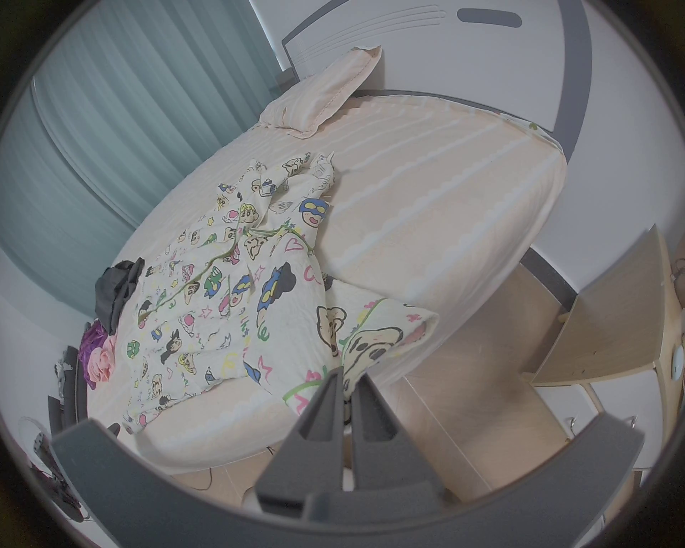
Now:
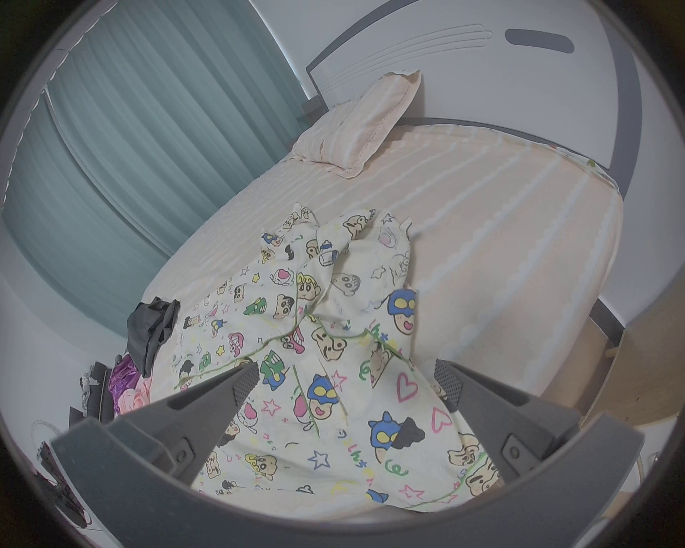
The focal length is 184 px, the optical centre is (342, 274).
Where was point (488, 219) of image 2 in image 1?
[410, 161]
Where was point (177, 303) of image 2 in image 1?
[141, 261]
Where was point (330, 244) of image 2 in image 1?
[270, 181]
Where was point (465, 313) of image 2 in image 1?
[371, 222]
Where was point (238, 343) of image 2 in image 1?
[189, 271]
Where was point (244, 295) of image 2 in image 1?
[199, 237]
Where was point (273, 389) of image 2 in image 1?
[210, 297]
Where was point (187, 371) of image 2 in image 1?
[145, 309]
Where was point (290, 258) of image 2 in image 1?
[240, 200]
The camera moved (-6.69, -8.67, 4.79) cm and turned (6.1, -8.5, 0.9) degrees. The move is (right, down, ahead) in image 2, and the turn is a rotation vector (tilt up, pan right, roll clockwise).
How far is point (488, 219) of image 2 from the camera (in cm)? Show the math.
Same point in image 1: (410, 161)
Lens distortion: too large to triangulate
Depth ≈ 23.1 cm
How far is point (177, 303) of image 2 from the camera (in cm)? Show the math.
Same point in image 1: (141, 261)
Lens distortion: too large to triangulate
Depth ≈ 49.4 cm
